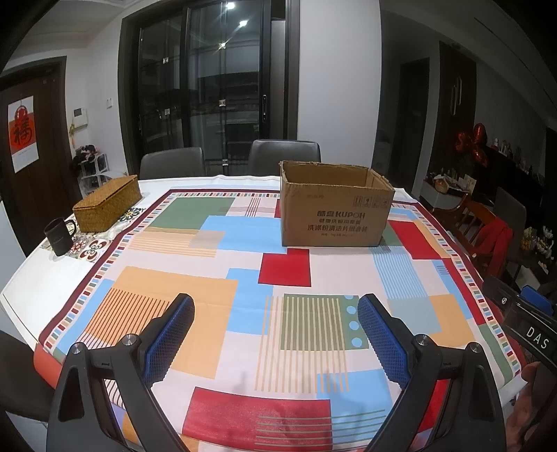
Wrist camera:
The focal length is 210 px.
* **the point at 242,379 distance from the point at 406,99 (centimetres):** 376
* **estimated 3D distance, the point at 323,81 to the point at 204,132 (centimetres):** 100
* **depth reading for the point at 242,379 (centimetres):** 23
